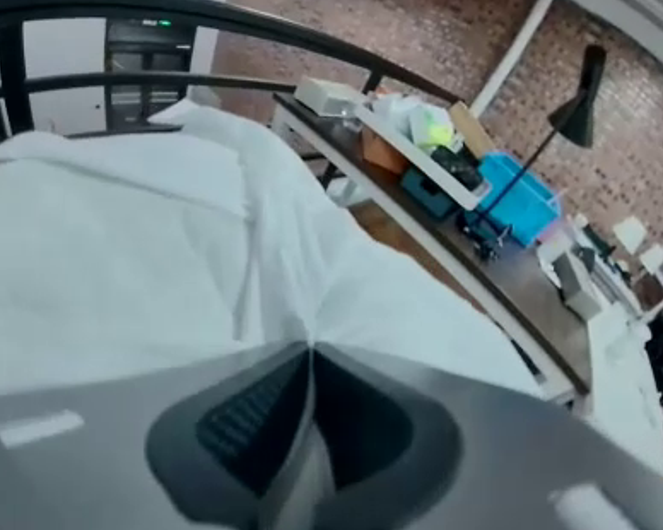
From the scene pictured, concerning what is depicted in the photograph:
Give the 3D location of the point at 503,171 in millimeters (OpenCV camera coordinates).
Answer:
(541, -269, 692)

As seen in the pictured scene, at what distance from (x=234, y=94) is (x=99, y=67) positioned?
9.440 ft

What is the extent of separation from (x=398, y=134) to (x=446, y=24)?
260.5cm

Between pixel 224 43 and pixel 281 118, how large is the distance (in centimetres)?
560.1

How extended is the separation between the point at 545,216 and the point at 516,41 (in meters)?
2.086

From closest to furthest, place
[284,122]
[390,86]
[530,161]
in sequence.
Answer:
[530,161]
[284,122]
[390,86]

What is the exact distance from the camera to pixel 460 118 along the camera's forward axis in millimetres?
800

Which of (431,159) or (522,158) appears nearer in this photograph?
(431,159)

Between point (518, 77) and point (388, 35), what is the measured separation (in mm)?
1494

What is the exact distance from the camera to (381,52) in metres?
2.319

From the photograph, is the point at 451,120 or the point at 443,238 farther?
the point at 451,120

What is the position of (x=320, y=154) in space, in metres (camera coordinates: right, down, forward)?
(-0.055, -0.595, 1.305)

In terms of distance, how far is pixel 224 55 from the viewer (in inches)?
159.23

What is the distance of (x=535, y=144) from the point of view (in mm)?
1824

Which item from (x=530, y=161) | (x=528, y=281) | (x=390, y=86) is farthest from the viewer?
(x=390, y=86)

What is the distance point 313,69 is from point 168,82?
129.46 inches

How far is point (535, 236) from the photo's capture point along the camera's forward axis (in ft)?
2.329

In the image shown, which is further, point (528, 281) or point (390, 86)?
point (390, 86)

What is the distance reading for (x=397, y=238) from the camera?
6.159 ft

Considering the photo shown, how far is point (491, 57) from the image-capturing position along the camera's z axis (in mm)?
1716

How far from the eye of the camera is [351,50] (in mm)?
837

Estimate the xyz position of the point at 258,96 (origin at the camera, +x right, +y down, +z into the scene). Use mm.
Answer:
(-1276, -2967, 3830)

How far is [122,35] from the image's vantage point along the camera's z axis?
272.8 centimetres
